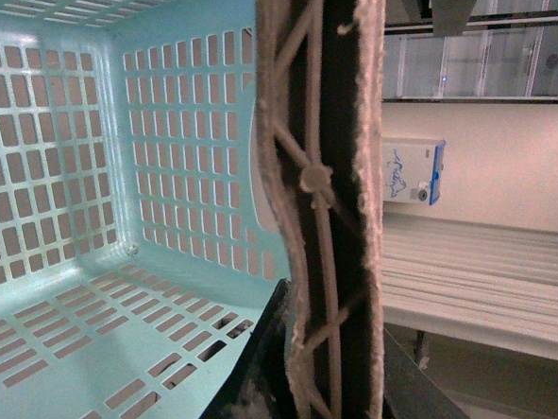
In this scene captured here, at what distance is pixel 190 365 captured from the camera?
245mm

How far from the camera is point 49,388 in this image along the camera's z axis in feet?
0.74

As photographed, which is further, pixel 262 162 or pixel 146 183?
pixel 146 183

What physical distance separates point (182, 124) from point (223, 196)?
0.07 m

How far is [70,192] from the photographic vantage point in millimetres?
313

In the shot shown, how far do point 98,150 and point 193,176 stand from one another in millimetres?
90

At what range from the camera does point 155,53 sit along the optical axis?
291 millimetres

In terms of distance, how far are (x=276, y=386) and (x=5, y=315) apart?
1.000 feet

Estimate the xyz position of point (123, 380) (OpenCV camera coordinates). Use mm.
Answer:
(-97, 107, 232)

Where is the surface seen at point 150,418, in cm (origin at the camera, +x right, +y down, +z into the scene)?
(-7.2, 11.7, 20.9)

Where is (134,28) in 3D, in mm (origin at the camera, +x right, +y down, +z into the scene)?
(-111, -139, 288)

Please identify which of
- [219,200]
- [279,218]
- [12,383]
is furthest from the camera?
[219,200]

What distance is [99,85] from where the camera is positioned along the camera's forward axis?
12.33 inches

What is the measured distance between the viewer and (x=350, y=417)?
2.78 inches

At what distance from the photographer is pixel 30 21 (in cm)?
26.4

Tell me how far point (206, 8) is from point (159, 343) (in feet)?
0.76

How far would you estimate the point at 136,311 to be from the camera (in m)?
0.29

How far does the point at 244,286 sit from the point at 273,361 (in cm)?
23.9

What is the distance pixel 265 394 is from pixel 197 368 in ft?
0.65

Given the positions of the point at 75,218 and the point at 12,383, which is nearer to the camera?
the point at 12,383

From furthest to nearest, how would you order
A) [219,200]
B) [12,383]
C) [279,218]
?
[219,200], [12,383], [279,218]

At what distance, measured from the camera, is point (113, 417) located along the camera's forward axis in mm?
208

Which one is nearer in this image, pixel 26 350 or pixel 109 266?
pixel 26 350
